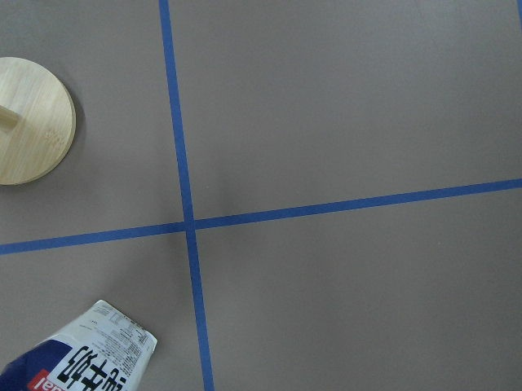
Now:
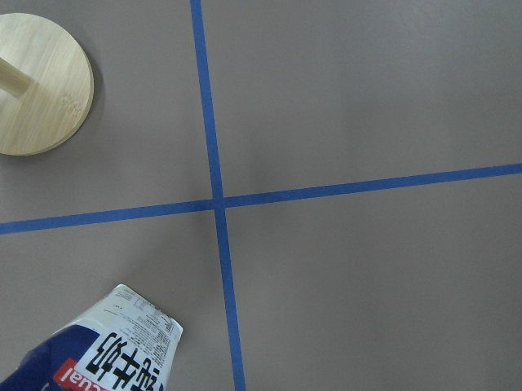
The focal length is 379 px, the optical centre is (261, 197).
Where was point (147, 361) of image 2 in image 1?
[114, 371]
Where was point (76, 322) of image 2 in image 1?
[52, 338]
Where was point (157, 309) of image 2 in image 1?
[132, 322]
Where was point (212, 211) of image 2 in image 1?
[183, 232]
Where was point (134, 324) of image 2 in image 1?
[107, 338]
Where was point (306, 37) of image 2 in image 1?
[269, 72]
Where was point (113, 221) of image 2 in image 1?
[94, 242]
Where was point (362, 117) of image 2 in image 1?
[321, 145]
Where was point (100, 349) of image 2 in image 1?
[71, 361]
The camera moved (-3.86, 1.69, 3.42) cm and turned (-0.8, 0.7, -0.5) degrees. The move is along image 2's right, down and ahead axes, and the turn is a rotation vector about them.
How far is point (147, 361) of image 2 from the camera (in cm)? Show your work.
Match in image 1: (114, 371)
Lens distortion: small
Corrected for the turn = (114, 371) rotated by (0.8, -0.7, 0.5) degrees = (108, 364)
Disparity in x = 108 - 147 = -39 px
Pixels from centre = 108 - 261 = -153 px
Depth = (focal length · move right - pixels from centre · move ahead) / disparity = (379 · (-3.86) - (-153) · 3.42) / (-39) = (-1462.94 - (-523.26)) / (-39) = -939.68 / (-39) = 24.1 cm
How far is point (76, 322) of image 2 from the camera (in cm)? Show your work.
Match in image 1: (52, 338)
Lens distortion: small
Corrected for the turn = (52, 338) rotated by (0.8, -0.7, 0.5) degrees = (46, 331)
Disparity in x = 46 - 76 = -30 px
Pixels from centre = 46 - 261 = -215 px
Depth = (focal length · move right - pixels from centre · move ahead) / disparity = (379 · (-3.86) - (-215) · 3.42) / (-30) = (-1462.94 - (-735.3)) / (-30) = -727.64 / (-30) = 24.3 cm
